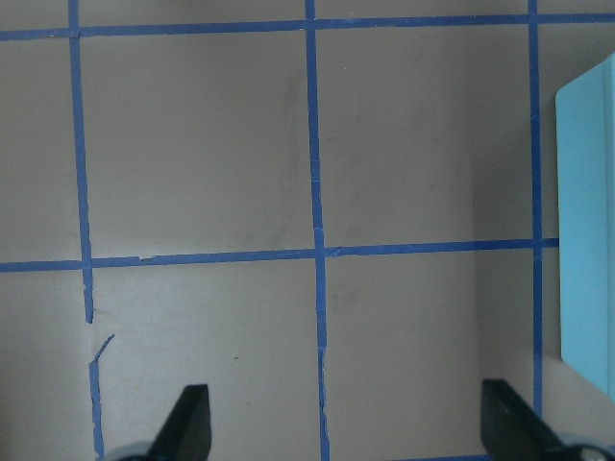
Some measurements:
viewer distance to the spot at pixel x=336, y=299:
48 centimetres
the spot at pixel x=483, y=187 or the spot at pixel x=489, y=446 in front:
the spot at pixel x=489, y=446
the spot at pixel x=505, y=162 camera distance:
48 centimetres
distance camera to the spot at pixel x=405, y=133:
47 centimetres
the spot at pixel x=505, y=162 → the spot at pixel x=489, y=446 length:
40 centimetres
the spot at pixel x=310, y=118 distance to camera:
47 centimetres
estimated depth of the spot at pixel x=313, y=276:
48 centimetres
